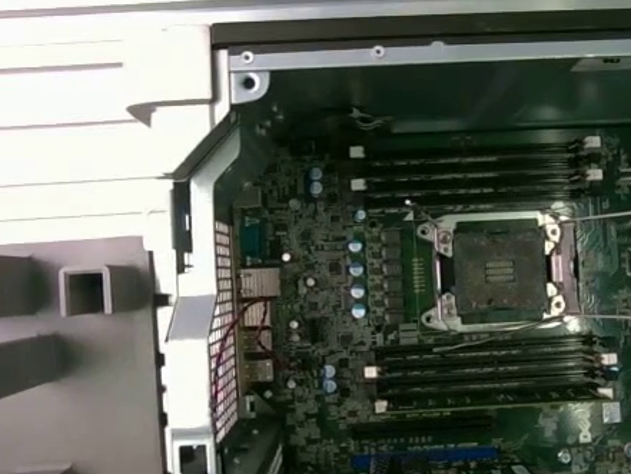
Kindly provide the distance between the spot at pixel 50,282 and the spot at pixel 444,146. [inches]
10.8 inches.

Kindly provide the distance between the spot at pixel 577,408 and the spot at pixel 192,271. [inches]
10.3 inches.

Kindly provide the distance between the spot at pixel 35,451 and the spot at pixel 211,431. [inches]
9.2 inches.

